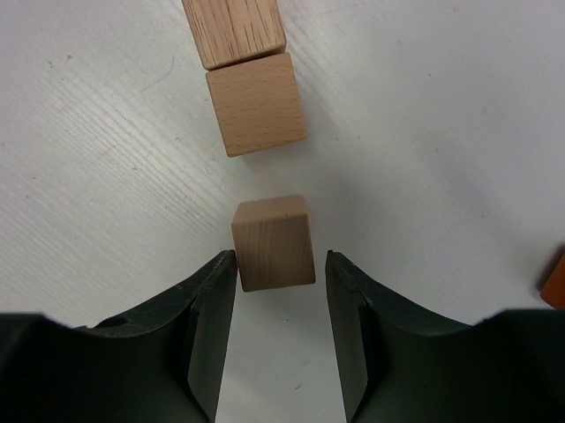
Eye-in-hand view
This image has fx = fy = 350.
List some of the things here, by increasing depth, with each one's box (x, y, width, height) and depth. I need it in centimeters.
- wooden block: [183, 0, 103, 70], 11.3 cm
- wooden block: [207, 53, 100, 104], 12.0 cm
- wooden block: [231, 196, 84, 96], 14.0 cm
- wooden block: [541, 254, 24, 55], 16.2 cm

